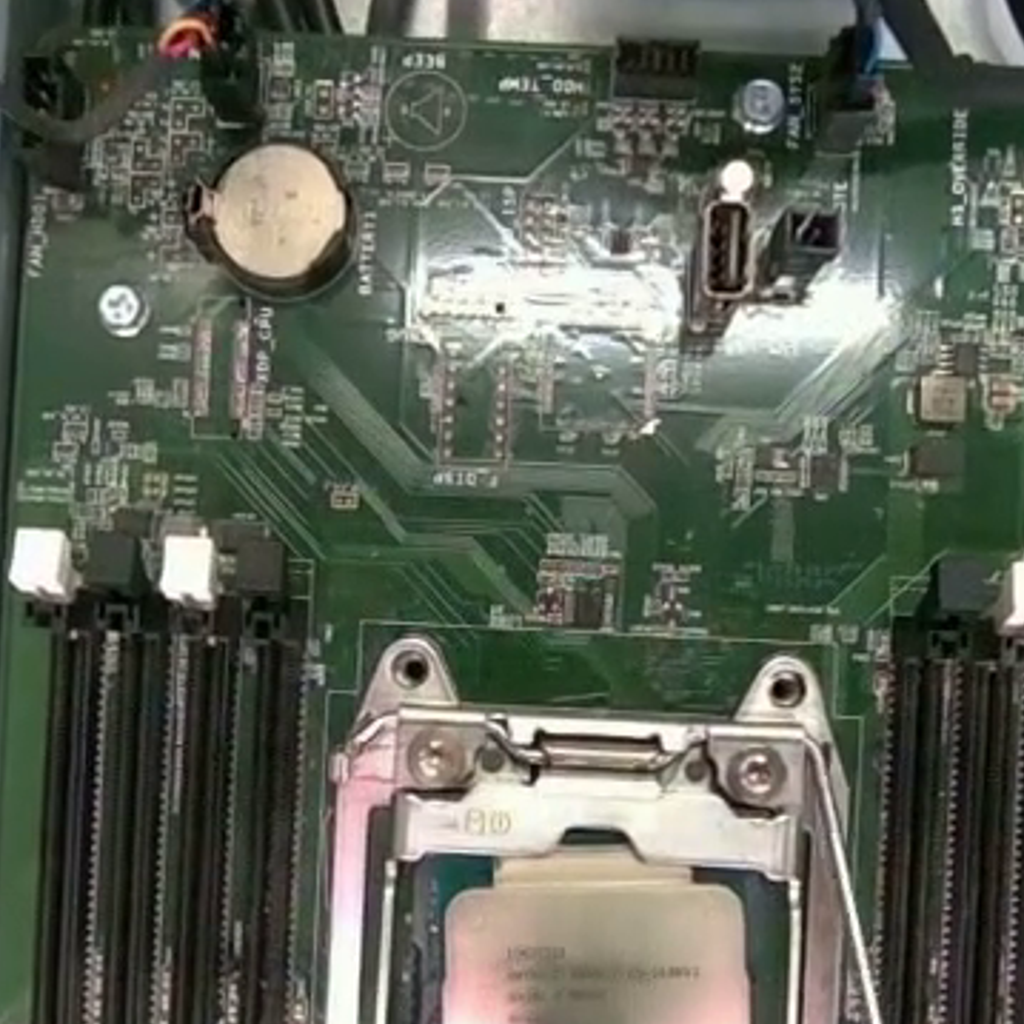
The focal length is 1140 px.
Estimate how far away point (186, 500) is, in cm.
17.0
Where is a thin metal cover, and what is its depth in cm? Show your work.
Location: (623, 971)
Endpoints: (443, 1012), (748, 1012)
Size in the image = 748 − 443 = 305 px
Physical size ≈ 4.3 cm
Distance = focal length × physical size ÷ size in the image = 1140 × 4.3 ÷ 305 = 16.1 cm
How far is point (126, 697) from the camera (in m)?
0.166
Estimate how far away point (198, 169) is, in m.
0.171
